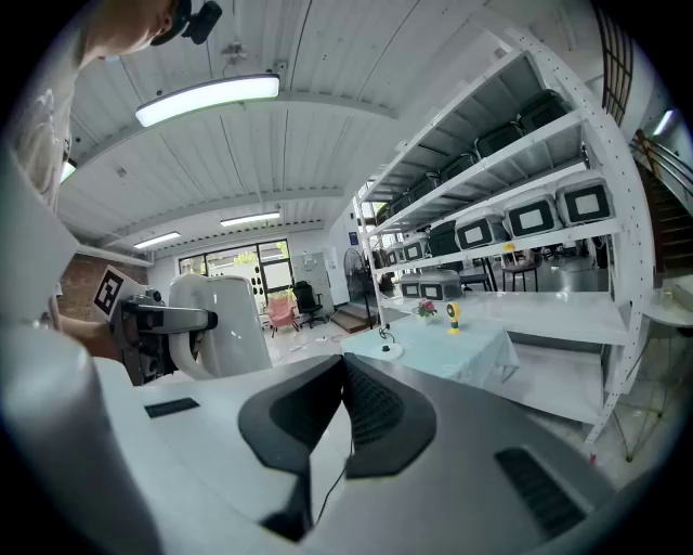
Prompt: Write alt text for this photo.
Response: Wide-angle view from a gripper in a white-ceilinged workshop with storage shelves and a cloth-covered table.

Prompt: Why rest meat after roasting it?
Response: Resting lets the juices settle, so less runs out when the meat is cut.

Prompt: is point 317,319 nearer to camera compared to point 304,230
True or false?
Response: True

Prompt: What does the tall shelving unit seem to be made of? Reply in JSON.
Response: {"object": "shelving unit", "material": "metal"}

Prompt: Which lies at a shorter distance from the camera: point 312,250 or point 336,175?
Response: Point 336,175

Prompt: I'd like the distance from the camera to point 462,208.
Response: About 1.31 m

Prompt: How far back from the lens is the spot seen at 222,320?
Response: About 0.24 m

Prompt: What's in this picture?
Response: A fisheye view past a gripper's dark jaws shows a bright indoor workspace with a tall white shelving unit holding bins, a table with a pale blue cover, and chairs near a window.

